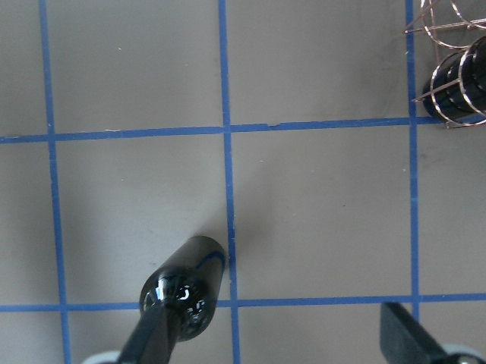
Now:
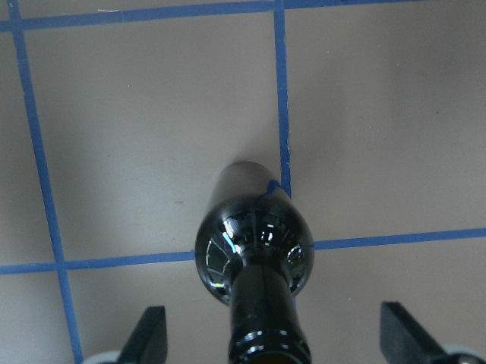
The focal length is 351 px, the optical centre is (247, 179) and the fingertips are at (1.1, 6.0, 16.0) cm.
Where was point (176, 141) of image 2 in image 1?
[153, 219]
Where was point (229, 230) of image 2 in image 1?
[160, 286]
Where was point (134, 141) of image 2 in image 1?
[124, 218]
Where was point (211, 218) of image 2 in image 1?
[152, 277]
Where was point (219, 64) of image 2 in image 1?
[185, 167]
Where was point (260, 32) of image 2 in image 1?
[214, 146]
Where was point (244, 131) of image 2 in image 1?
[202, 214]
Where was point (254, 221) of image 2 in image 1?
[177, 282]
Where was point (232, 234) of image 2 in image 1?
[161, 289]
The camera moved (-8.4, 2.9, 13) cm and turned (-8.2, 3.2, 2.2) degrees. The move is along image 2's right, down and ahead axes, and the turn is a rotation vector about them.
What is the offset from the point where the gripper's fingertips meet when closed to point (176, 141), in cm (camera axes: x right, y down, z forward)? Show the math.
Match in image 1: (153, 219)
Lens distortion: small
Corrected for the turn = (153, 219) rotated by (8.2, -3.2, -2.2) degrees = (133, 173)
Parallax in x = 133 - 176 = -43 px
Pixels from centre = 133 - 247 = -114 px
Depth = (focal length * move right - pixels from centre * move ahead) / parallax = (351 * (-8.4) - (-114) * 13) / (-43) = (-2948.4 - (-1482)) / (-43) = -1466.4 / (-43) = 34.1 cm
Right of the camera = (x - centre x) * depth / focal length = (176 - 247) * 34.1 / 351 = -6.9 cm
Down from the camera = (y - centre y) * depth / focal length = (141 - 179) * 34.1 / 351 = -3.7 cm
From the fingertips = (right, down, depth) - fingertips = (-6.9, -3.7, 34.1) - (1.1, 6.0, 16.0) = (-8.0, -9.7, 18.1) cm
Would closing now pinch that exact spot? no
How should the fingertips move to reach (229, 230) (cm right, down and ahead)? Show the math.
Match in image 1: (160, 286)
Lens distortion: small
Corrected for the turn = (160, 286) rotated by (8.2, -3.2, -2.2) degrees = (145, 238)
Parallax in x = 145 - 229 = -84 px
Pixels from centre = 145 - 247 = -102 px
Depth = (focal length * move right - pixels from centre * move ahead) / parallax = (351 * (-8.4) - (-102) * 13) / (-84) = (-2948.4 - (-1326)) / (-84) = -1622.4 / (-84) = 19.3 cm
Right of the camera = (x - centre x) * depth / focal length = (229 - 247) * 19.3 / 351 = -1.0 cm
Down from the camera = (y - centre y) * depth / focal length = (230 - 179) * 19.3 / 351 = 2.8 cm
From the fingertips = (right, down, depth) - fingertips = (-1.0, 2.8, 19.3) - (1.1, 6.0, 16.0) = (-2.1, -3.2, 3.3) cm
Would closing now pinch that exact spot? no
